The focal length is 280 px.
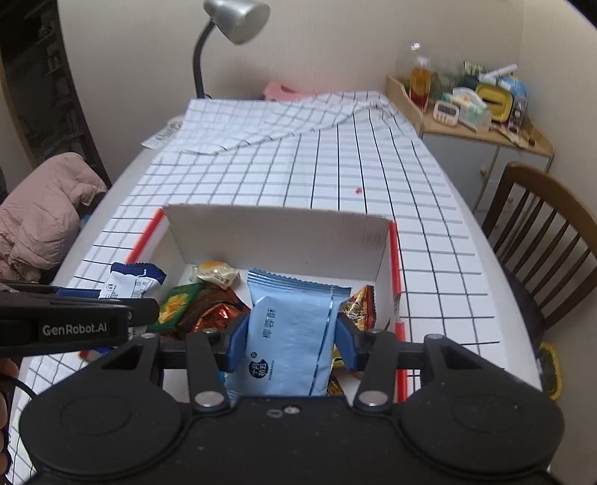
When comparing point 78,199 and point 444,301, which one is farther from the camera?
point 78,199

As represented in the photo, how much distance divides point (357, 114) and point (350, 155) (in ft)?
0.670

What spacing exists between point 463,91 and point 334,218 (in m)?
0.780

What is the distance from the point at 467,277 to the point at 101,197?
1.196 meters

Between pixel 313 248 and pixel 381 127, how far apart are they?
1.694 feet

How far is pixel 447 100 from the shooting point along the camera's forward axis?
2.247 feet

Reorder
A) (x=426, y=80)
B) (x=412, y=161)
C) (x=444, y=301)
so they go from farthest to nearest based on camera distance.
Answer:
(x=426, y=80) > (x=412, y=161) > (x=444, y=301)

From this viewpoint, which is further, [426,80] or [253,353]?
[426,80]

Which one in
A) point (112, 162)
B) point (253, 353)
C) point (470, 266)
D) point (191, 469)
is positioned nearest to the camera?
point (191, 469)

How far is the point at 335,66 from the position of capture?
31.59 inches

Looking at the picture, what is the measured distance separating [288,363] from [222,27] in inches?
29.57

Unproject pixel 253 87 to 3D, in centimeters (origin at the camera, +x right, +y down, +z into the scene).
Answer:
(-14.3, -60.2, 87.0)

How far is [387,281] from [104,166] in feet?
4.454

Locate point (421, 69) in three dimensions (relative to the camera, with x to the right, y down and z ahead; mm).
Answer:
(378, -544, 627)

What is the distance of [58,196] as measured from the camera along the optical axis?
2.371 feet

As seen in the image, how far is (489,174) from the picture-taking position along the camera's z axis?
71.9 cm

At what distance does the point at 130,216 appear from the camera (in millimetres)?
485

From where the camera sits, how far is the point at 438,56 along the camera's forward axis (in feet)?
2.329

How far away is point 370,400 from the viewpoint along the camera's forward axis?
0.056m

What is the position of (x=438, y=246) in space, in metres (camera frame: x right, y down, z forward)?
(0.228, -0.011, 0.396)

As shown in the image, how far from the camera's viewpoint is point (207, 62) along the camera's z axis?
0.789m

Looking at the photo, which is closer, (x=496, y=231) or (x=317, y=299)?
(x=317, y=299)

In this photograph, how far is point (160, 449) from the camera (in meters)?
0.038
